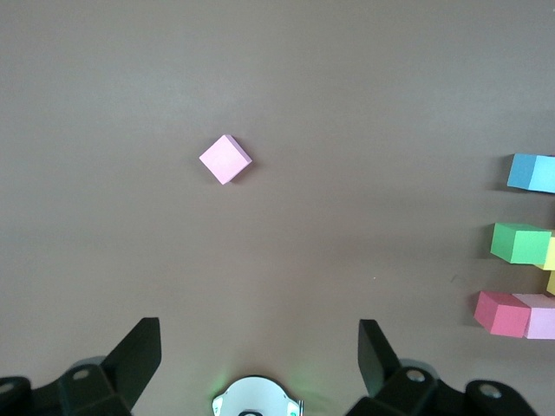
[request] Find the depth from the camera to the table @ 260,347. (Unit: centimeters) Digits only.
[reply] 70.9
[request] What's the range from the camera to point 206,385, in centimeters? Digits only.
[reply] 73.4
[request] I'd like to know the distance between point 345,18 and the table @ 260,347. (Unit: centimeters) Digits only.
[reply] 65.1
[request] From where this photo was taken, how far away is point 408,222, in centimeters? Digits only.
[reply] 64.2
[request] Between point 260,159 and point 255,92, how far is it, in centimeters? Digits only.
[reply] 12.1
